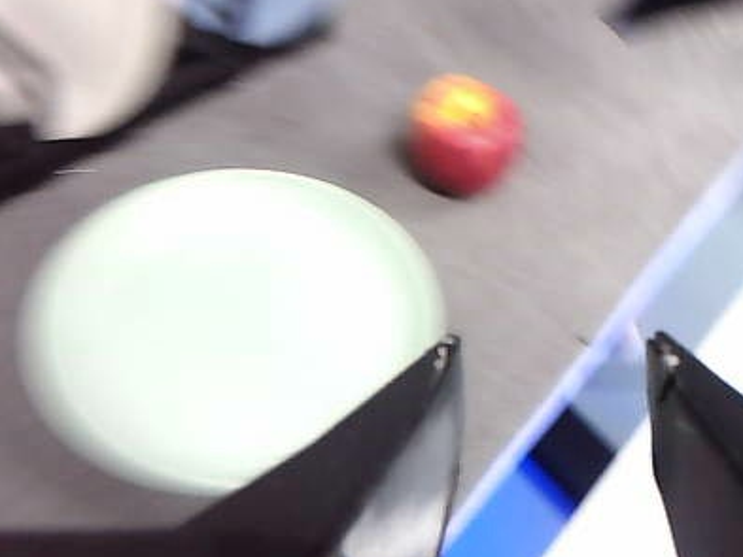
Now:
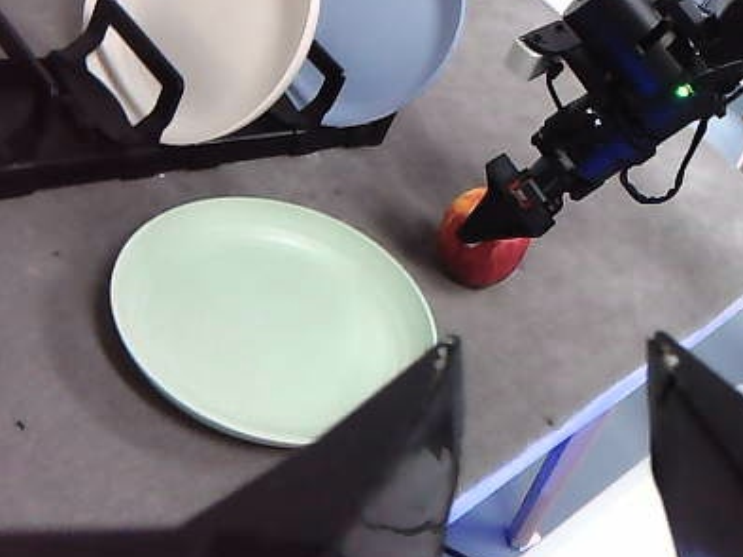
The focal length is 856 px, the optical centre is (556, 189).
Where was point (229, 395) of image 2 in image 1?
[204, 434]
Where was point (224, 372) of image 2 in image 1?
[192, 407]
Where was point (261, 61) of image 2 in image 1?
[126, 14]
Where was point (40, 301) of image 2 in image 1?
out of view
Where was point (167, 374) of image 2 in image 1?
[126, 433]
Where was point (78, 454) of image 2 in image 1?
hidden
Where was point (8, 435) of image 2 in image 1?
out of view
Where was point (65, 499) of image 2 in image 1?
out of view
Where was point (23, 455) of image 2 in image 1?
out of view
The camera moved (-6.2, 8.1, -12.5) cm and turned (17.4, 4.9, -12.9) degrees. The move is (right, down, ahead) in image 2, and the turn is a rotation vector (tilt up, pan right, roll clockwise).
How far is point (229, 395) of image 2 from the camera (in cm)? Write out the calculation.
Match in image 1: (204, 434)
Lens distortion: small
With the camera's turn undone = (204, 434) rotated by (-17.4, -4.9, 12.9) degrees = (-29, 653)
Shift in x = -29 − 229 = -258 px
Pixels from centre = -29 − 556 = -585 px
Depth = (focal length × move right − pixels from centre × move ahead) ÷ shift = (856 × (-6.2) − (-585) × (-12.5)) ÷ (-258) = (-5307.2 − 7312.5) ÷ (-258) = -12619.7 ÷ (-258) = 48.9 cm
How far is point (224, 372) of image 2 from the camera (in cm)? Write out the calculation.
Match in image 1: (192, 407)
Lens distortion: small
With the camera's turn undone = (192, 407) rotated by (-17.4, -4.9, 12.9) degrees = (-30, 616)
Shift in x = -30 − 224 = -254 px
Pixels from centre = -30 − 556 = -586 px
Depth = (focal length × move right − pixels from centre × move ahead) ÷ shift = (856 × (-6.2) − (-586) × (-12.5)) ÷ (-254) = (-5307.2 − 7325) ÷ (-254) = -12632.2 ÷ (-254) = 49.7 cm
